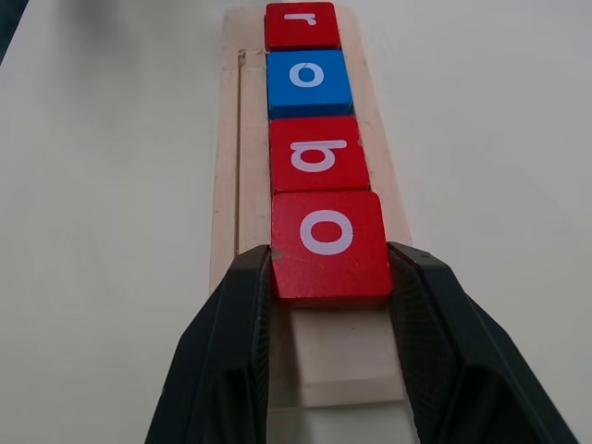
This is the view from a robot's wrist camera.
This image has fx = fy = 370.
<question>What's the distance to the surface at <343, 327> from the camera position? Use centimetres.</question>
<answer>9.1 centimetres</answer>
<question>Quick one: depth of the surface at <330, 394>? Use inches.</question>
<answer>3.6 inches</answer>
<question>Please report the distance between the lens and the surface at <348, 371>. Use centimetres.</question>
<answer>9.0 centimetres</answer>
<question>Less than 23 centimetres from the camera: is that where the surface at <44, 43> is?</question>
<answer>yep</answer>
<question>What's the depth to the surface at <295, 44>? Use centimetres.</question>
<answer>14.4 centimetres</answer>
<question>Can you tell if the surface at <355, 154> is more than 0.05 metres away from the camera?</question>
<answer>yep</answer>
